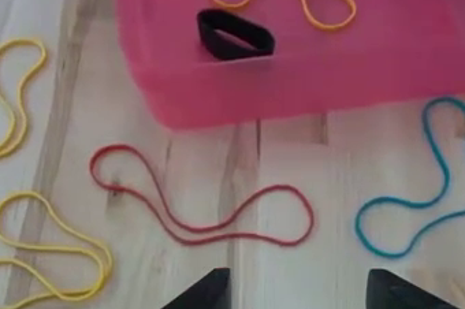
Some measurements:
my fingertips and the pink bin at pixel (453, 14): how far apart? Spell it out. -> Thirty-one centimetres
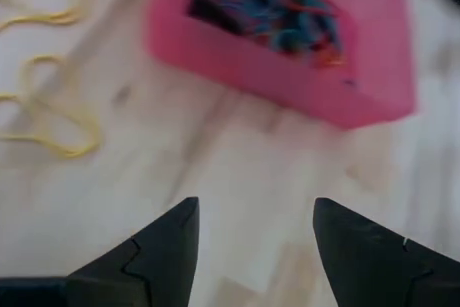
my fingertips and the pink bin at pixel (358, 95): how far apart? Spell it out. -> Twenty-one centimetres
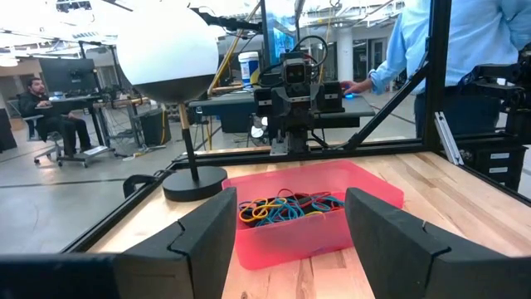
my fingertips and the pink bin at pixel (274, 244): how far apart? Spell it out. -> Twenty-eight centimetres
